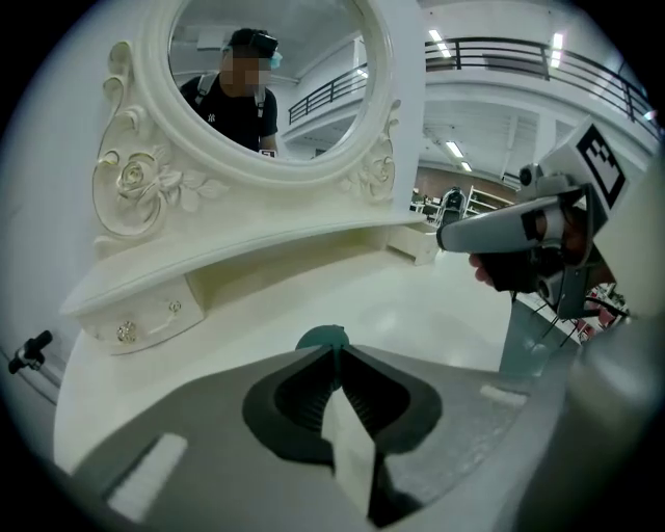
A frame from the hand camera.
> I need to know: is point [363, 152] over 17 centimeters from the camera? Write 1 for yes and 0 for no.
1
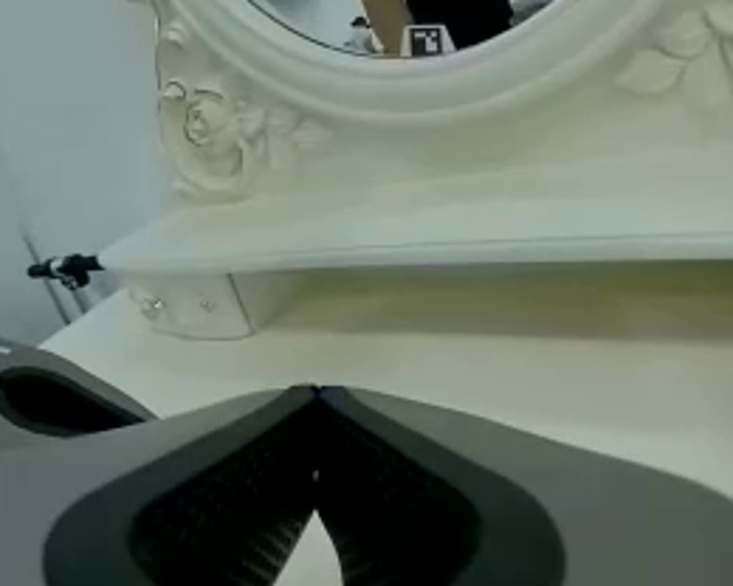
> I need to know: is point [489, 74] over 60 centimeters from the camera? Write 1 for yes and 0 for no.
0
